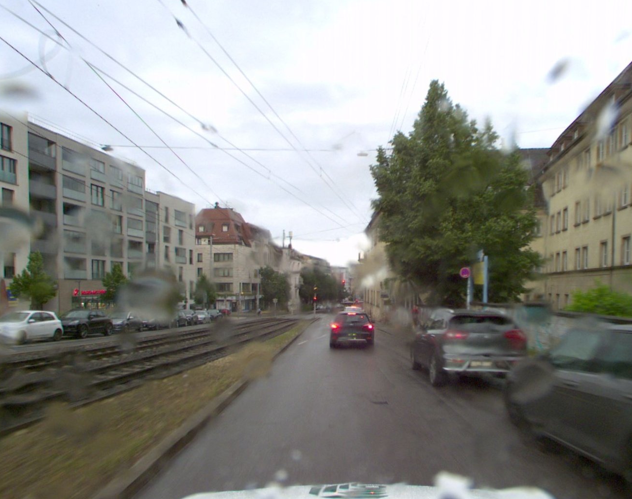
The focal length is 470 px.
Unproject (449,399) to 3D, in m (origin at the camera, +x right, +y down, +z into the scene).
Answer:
(2.21, 2.45, 7.41)

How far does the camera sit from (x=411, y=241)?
972 inches

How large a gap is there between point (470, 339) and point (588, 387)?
4608mm

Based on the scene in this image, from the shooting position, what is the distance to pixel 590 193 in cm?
3649

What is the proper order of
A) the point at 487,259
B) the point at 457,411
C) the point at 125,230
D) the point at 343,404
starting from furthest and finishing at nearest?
the point at 125,230
the point at 487,259
the point at 457,411
the point at 343,404

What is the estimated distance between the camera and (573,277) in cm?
3958

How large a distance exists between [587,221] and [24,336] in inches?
1518

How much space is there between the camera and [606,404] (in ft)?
12.0

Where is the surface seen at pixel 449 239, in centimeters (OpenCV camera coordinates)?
(647, -47, 2254)

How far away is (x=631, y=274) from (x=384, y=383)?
2706 cm

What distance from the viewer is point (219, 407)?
682 cm

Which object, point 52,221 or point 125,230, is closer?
point 52,221

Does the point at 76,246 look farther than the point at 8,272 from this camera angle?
Yes

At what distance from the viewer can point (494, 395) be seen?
322 inches

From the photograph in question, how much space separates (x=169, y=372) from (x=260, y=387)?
7.55ft

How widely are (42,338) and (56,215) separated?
32.3m

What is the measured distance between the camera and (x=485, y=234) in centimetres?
2336

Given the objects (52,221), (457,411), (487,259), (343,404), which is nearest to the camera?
(343,404)

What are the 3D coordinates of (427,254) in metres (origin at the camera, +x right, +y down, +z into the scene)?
(5.70, 0.27, 23.65)

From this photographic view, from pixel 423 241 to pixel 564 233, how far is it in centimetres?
2597

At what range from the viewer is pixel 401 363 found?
12798mm

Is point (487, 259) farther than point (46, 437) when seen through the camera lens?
Yes

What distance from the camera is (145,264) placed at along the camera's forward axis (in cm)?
6617
